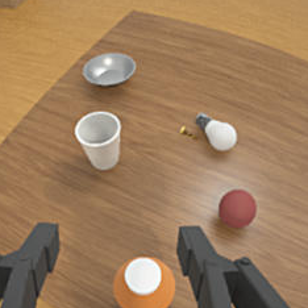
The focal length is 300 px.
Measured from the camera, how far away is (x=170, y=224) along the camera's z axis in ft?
1.424

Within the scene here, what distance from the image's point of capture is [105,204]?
17.81 inches

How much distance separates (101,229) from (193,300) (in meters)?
0.168

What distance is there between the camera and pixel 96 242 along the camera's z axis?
416 mm

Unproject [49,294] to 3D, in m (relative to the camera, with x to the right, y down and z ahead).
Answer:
(-0.144, 0.195, 0.367)

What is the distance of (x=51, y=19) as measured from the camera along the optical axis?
2.189 meters

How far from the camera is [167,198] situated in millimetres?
460

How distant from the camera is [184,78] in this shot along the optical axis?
24.66 inches

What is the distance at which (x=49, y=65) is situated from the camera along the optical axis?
179.9cm

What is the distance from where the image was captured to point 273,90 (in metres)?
0.612

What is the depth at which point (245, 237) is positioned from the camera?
421mm

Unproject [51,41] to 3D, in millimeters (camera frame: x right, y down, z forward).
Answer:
(-712, -827, 1973)

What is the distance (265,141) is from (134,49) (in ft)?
1.224

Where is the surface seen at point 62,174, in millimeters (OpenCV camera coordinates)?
(-153, 33, 485)
